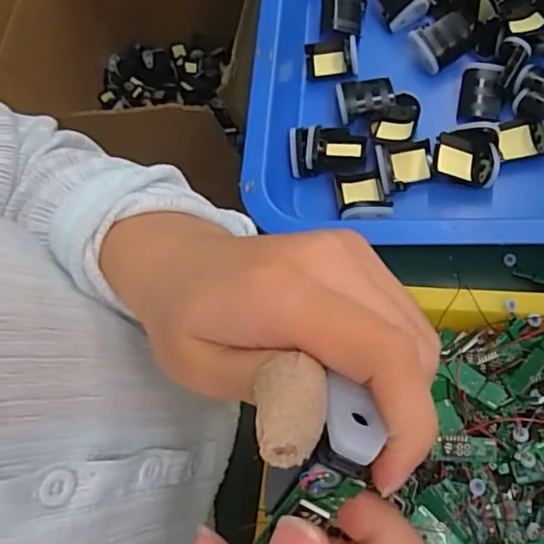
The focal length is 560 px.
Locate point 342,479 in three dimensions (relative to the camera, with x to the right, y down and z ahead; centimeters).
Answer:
(1.8, 4.9, 13.6)

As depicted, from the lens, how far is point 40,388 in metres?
0.22

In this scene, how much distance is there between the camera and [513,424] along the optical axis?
0.29 m

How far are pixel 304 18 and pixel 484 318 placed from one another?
30.1 centimetres

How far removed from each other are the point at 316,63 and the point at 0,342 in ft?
1.06

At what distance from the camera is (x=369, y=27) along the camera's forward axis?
44.5cm

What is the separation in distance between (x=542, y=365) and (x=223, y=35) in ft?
3.69

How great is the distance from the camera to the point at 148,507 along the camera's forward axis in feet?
0.81

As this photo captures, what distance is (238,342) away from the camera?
0.520 ft

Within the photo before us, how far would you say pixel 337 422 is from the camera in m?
0.14

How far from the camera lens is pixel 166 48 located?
4.240ft

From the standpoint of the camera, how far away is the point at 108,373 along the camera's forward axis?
0.793 feet

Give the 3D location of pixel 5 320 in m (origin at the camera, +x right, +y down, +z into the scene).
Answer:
(-0.087, 0.016, 0.220)

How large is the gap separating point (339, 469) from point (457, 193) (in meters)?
0.29

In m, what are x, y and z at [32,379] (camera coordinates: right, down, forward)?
(-0.078, 0.036, 0.220)

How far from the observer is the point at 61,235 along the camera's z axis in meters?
0.25
